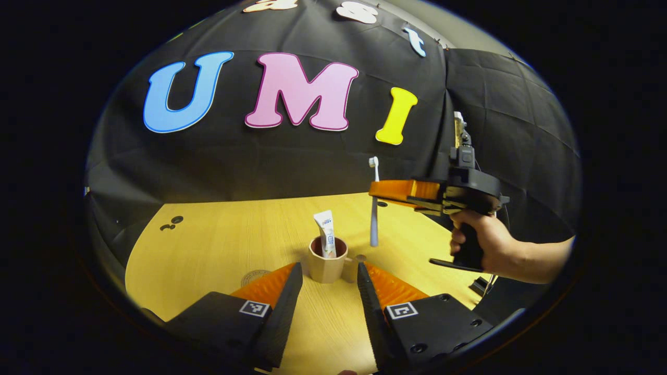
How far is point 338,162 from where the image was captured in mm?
666

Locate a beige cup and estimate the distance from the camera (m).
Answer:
(325,265), 0.292 m

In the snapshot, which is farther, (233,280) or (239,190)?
(239,190)

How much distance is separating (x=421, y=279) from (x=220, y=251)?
0.53 meters

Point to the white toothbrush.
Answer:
[374,219]

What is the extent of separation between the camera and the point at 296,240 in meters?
0.45

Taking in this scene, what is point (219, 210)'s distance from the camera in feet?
1.68

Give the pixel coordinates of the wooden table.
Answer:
[219,245]

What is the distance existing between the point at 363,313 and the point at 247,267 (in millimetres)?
280

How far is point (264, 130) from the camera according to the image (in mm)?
480

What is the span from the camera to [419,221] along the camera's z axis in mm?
617

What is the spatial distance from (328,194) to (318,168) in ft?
0.50

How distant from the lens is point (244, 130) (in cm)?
44.8

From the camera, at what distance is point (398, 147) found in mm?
720

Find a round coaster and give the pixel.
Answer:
(254, 276)

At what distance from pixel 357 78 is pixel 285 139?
379mm

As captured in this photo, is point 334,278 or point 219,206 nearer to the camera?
point 334,278

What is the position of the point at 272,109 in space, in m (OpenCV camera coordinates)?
(-0.191, -0.300, 0.446)

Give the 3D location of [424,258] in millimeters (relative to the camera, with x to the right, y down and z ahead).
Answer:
(273, 222, 408)

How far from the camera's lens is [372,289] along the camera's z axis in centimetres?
9.7

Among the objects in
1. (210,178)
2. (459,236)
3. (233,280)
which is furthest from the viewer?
(210,178)

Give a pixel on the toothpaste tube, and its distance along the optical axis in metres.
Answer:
(327, 238), 0.315 metres
